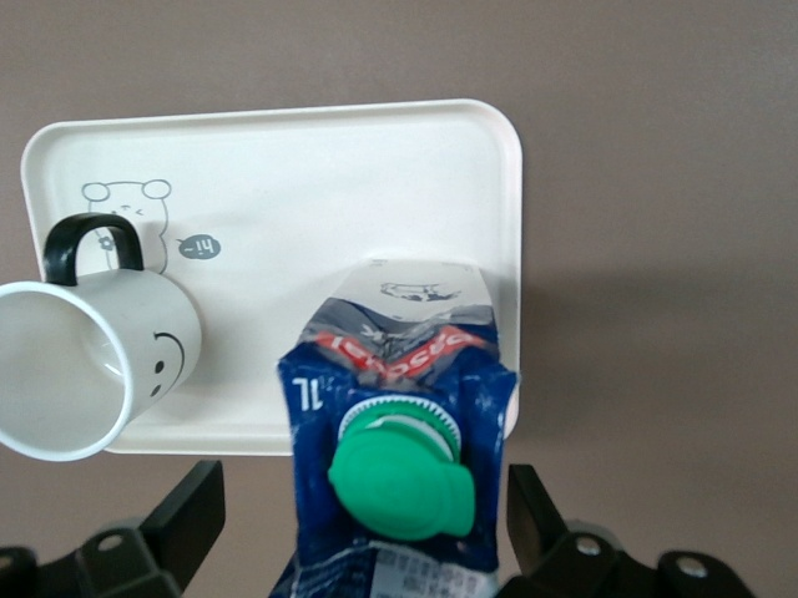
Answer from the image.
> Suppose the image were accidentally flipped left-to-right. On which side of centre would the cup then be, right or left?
right
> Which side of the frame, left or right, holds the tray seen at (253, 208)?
left
